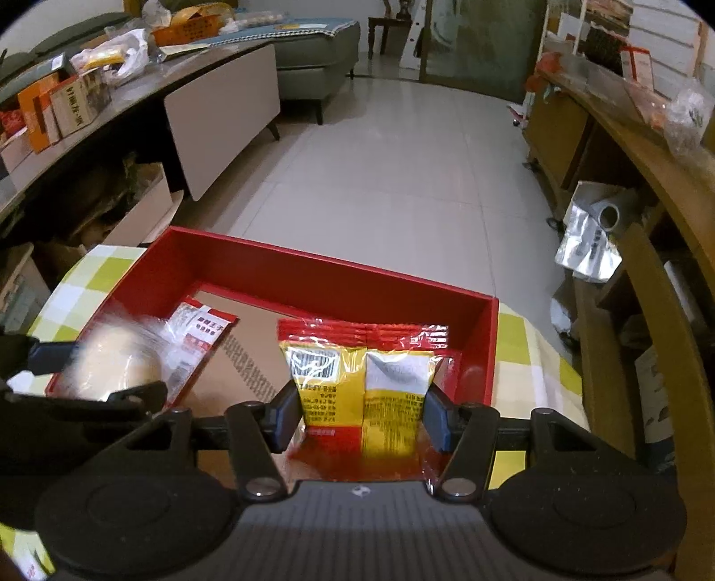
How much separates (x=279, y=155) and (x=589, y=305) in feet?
3.31

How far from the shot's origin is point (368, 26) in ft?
7.05

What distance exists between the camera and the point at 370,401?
13.1cm

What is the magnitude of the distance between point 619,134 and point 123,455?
699mm

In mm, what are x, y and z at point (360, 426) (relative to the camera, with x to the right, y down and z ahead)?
(0, 46, 129)

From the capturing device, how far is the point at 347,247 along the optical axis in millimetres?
754

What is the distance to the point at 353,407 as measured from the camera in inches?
5.08

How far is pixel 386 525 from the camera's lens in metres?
0.05

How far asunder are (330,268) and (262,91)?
0.94 metres

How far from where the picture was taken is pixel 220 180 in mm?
924

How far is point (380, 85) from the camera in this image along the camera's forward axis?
1652 millimetres

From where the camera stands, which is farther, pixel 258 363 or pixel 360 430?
pixel 258 363

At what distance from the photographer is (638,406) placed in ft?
1.23

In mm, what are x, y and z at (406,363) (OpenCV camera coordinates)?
(18, 20, 130)

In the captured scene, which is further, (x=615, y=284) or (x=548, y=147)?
(x=548, y=147)

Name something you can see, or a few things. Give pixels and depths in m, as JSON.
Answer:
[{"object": "yellow-and-red snack packet", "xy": [362, 380], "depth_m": 0.130}]

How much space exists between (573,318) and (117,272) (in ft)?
2.62

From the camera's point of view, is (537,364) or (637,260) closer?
(537,364)
